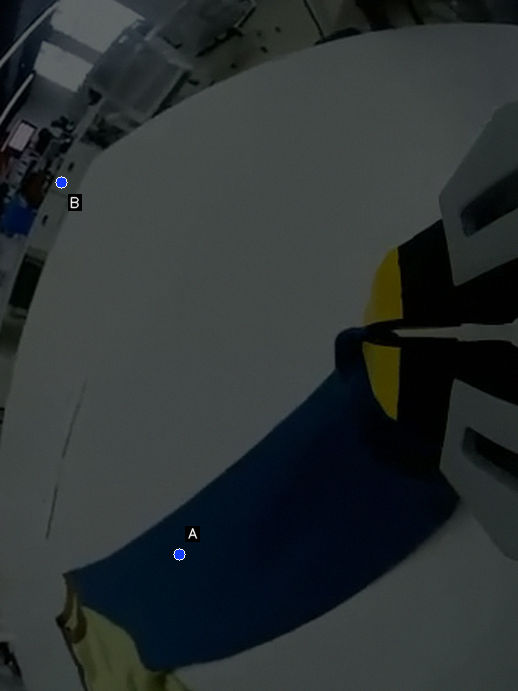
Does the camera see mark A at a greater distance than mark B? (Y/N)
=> N.
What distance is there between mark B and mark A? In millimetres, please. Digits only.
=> 2226
